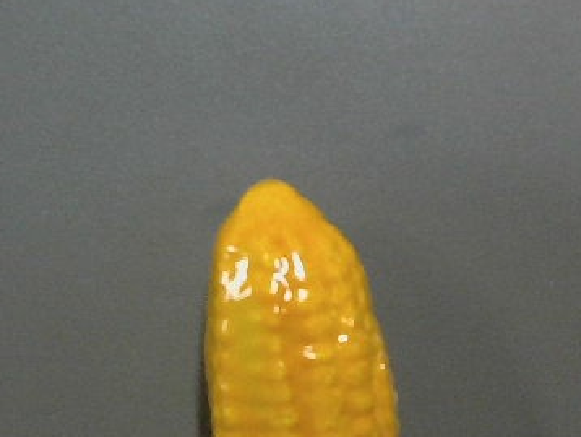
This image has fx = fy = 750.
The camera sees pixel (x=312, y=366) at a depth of 14.6 centimetres.
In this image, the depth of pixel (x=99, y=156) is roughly 18.0 centimetres.
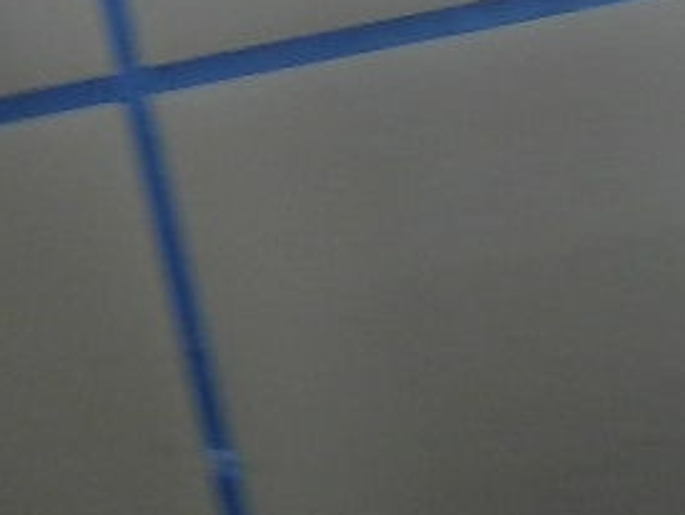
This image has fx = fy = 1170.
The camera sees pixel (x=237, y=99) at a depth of 40.2 centimetres.
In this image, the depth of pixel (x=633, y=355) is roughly 39.3 centimetres.
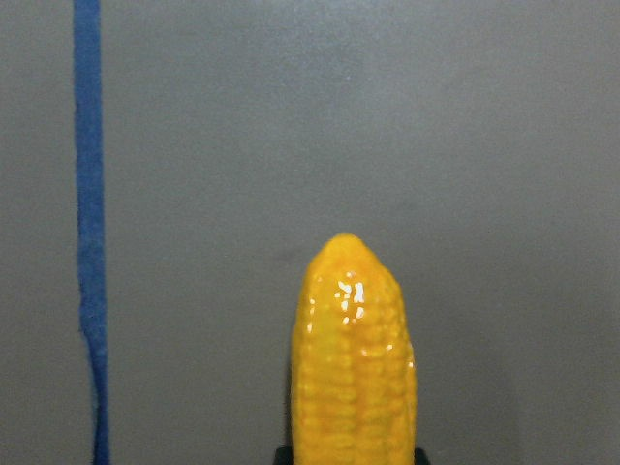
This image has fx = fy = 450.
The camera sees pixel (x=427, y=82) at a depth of 17.0 centimetres.
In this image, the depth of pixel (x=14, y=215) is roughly 16.1 centimetres.
